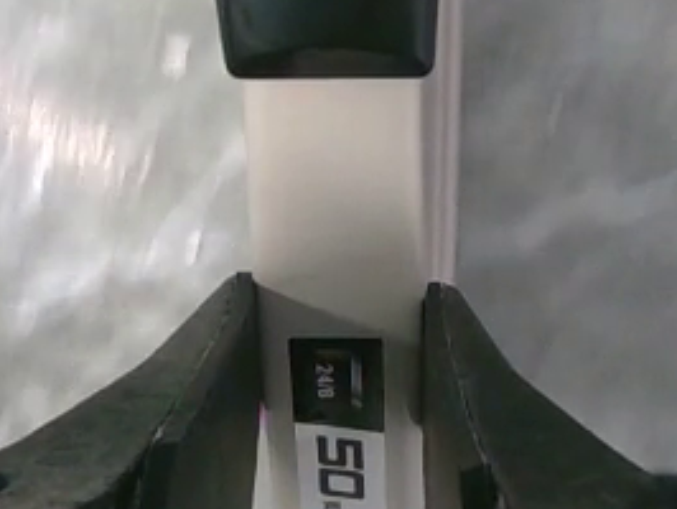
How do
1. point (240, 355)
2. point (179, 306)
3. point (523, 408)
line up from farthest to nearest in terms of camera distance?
point (179, 306), point (240, 355), point (523, 408)

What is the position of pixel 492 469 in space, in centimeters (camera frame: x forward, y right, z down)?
(8.0, 1.2, 1.7)

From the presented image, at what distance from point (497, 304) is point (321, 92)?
0.254ft

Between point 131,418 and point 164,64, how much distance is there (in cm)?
9.5

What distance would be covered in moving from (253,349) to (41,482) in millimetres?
53

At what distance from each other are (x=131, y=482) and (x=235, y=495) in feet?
0.127

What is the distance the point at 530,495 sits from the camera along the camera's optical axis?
0.241 feet

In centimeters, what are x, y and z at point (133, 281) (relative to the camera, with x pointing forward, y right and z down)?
(18.9, -3.8, 0.5)

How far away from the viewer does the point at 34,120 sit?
0.180m

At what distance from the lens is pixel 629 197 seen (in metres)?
0.177

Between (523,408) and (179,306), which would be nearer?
(523,408)

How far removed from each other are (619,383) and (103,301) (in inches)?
3.88

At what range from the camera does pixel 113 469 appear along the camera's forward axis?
0.081 meters

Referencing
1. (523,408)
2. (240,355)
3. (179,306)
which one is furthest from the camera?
(179,306)

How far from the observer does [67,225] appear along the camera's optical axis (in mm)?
186

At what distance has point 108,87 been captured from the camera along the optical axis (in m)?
0.177

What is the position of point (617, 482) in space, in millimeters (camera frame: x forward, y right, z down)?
(76, 21, 17)

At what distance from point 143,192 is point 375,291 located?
0.065 metres

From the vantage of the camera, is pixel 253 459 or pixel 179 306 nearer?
pixel 253 459

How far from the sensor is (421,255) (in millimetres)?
132

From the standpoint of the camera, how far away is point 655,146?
174 millimetres

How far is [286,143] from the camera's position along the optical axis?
4.94 inches
